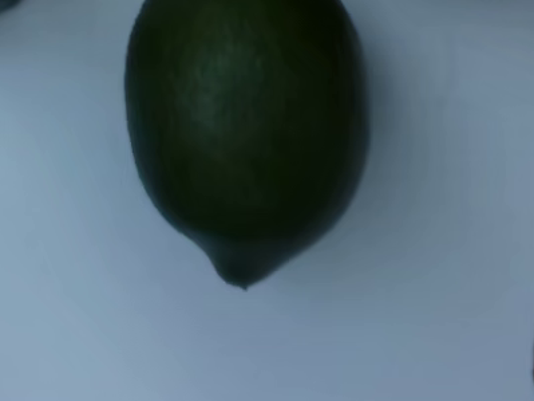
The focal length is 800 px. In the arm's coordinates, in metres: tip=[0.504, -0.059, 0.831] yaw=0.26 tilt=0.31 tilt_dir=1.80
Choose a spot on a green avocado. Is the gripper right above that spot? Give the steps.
Green avocado: pixel (244, 107)
Going straight down, the gripper lands at: (221, 221)
Offset right in the picture ≈ 0.006 m
Offset up in the picture ≈ 0.025 m
Picture right, in the arm's axes = (cos(yaw), sin(yaw)) = (cos(0.26), sin(0.26)) = (0.966, 0.257)
Picture up, in the arm's axes = (-sin(yaw), cos(yaw)) = (-0.257, 0.966)
Move = offset right · picture right + offset up · picture up = 0.006 · (0.966, 0.257) + 0.025 · (-0.257, 0.966) = (-0.001, 0.026) m
Target = tip + move = (0.504, -0.059) + (-0.001, 0.026) = (0.503, -0.033) m
Length of the move = √((-0.001)² + 0.026²) = 0.026 m
Lined up (within 0.02 m)? 0.026 ≥ 0.02, so no
